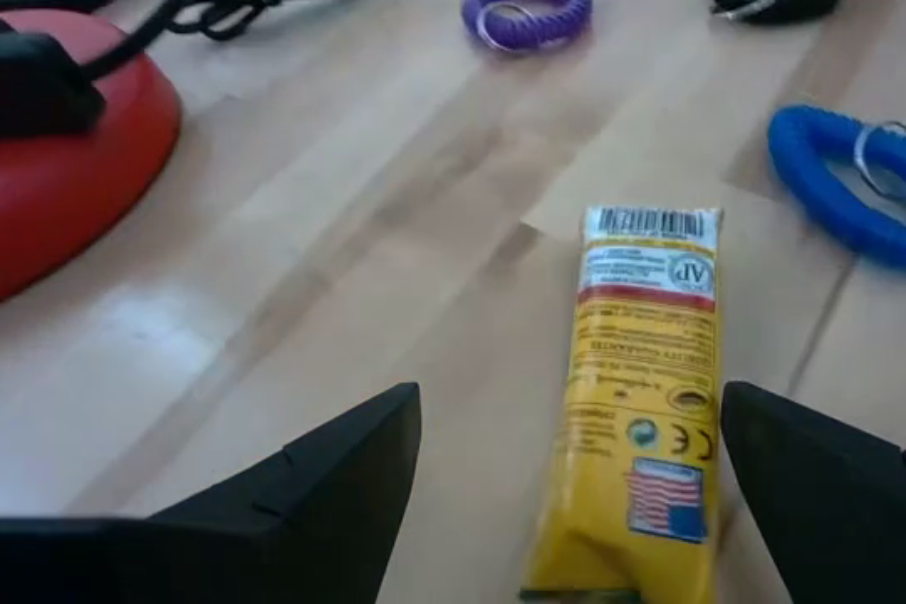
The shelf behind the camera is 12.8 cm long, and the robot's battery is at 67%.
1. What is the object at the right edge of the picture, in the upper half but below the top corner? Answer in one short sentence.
It is a blue coiled band with a metal ring attached.
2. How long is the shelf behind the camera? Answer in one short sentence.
The shelf is 12.8 cm long.
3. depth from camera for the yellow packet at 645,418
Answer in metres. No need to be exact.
0.10
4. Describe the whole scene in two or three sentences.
Two black gripper jaws reach in over a light wooden surface, with a yellow printed packet between them. A rounded red object with a black part and a cable sits at the upper left. Coiled bands with metal rings, one purple and one blue, lie farther back and to the right.
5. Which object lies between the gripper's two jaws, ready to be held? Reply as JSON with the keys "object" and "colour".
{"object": "tube-like packet with printed labels", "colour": "yellow"}
